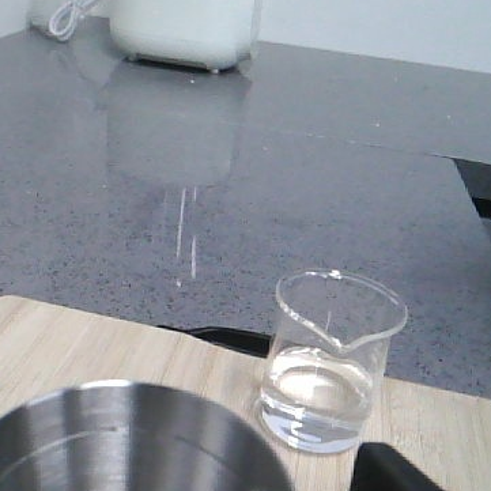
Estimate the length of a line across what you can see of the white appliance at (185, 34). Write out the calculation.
Real span ≈ 20.3 cm
Edge pixels: (112, 34), (256, 34)
Span in the image = 256 - 112 = 144 px
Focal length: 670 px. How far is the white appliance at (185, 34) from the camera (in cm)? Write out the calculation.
Distance = focal length · real span / span in the image = 670 · 20.3 / 144 = 94.5 cm
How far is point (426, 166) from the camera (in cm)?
68.2
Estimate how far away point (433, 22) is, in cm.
117.5
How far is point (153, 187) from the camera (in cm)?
55.2
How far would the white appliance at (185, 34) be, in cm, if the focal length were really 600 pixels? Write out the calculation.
Distance = focal length · real span / span in the image = 600 · 20.3 / 144 = 84.6 cm
